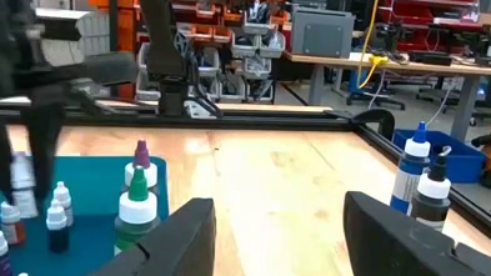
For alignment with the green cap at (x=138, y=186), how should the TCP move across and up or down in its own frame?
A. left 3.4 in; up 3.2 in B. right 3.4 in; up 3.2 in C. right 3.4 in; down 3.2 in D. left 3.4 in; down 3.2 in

D

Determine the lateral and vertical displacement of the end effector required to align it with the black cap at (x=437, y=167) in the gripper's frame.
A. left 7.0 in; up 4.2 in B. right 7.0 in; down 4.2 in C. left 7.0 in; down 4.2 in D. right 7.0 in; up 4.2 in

B

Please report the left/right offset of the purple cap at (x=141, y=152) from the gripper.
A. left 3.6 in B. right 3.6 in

A

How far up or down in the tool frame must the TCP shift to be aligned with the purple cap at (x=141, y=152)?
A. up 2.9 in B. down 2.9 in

B

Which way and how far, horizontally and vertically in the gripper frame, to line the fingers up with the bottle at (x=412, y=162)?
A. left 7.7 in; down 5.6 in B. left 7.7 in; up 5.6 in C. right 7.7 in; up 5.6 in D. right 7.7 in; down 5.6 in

D

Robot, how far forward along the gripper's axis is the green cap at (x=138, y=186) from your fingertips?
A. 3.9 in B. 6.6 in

B

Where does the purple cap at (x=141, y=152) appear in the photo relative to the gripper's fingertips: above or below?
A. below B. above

B

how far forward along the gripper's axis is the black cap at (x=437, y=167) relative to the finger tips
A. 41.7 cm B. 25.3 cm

B

